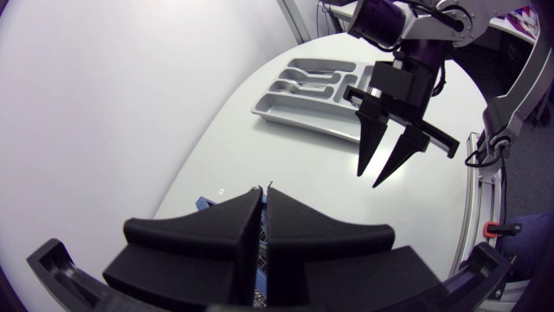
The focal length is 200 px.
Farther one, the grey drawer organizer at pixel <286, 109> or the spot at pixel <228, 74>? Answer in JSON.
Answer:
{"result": "spot at pixel <228, 74>"}
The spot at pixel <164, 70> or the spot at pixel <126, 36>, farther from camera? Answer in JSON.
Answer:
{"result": "spot at pixel <164, 70>"}
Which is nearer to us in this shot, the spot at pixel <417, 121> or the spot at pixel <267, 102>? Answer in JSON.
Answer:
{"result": "spot at pixel <417, 121>"}
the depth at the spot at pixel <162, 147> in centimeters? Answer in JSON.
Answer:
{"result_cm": 66.1}
